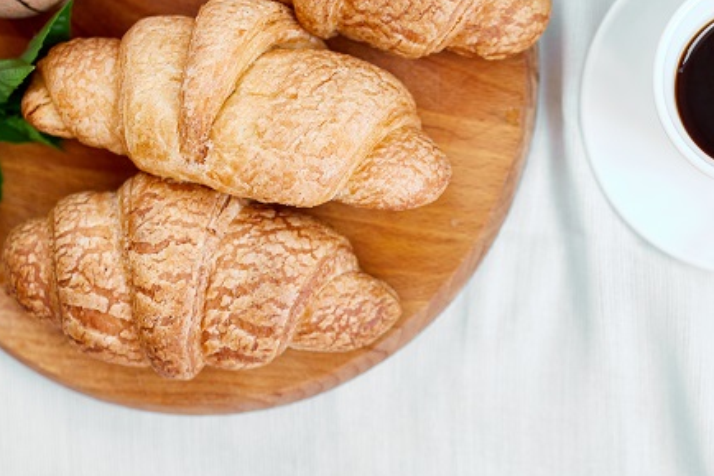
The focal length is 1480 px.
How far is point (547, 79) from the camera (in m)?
0.56
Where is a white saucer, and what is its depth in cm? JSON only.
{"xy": [701, 198], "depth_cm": 54.2}
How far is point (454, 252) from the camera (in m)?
0.54
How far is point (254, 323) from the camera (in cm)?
50.0
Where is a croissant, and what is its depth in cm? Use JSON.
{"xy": [242, 107], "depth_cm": 49.1}
